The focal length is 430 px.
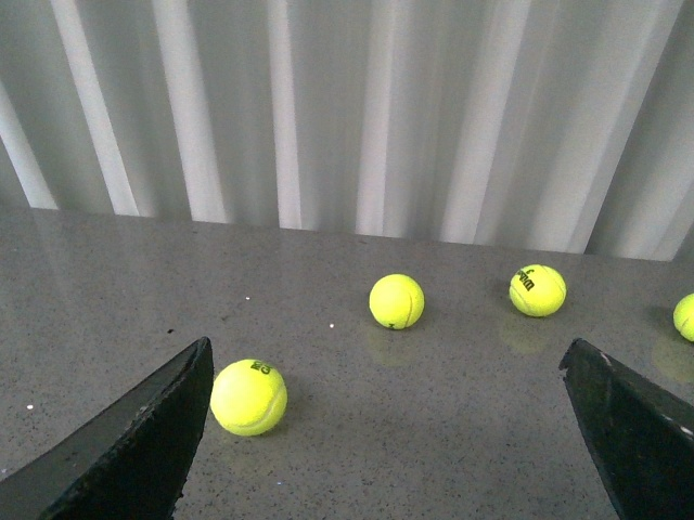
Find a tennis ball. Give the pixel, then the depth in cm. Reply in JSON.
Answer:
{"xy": [249, 397], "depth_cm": 36.7}

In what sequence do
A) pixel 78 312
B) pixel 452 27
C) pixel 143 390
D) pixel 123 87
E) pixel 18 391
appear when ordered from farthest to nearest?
pixel 123 87 → pixel 452 27 → pixel 78 312 → pixel 18 391 → pixel 143 390

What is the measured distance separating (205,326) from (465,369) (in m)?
0.307

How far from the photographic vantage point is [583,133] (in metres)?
0.636

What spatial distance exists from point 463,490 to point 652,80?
61.3 centimetres

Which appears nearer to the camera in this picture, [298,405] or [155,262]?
[298,405]

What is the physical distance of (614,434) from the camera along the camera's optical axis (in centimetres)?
8.3

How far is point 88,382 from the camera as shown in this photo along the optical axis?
433 mm

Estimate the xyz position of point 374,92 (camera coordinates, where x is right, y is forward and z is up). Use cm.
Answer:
(4.1, 62.7, 25.3)

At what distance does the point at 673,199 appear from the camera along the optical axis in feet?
2.182

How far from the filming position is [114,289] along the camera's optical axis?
0.573m

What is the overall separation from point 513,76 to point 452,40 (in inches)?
3.85

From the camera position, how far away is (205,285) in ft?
1.939

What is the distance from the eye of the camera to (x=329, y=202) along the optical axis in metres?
0.740

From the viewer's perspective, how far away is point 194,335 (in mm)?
503

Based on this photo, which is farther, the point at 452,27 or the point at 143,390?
the point at 452,27

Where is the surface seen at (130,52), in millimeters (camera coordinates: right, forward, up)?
(-318, 632, 316)

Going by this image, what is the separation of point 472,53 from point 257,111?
0.325 metres
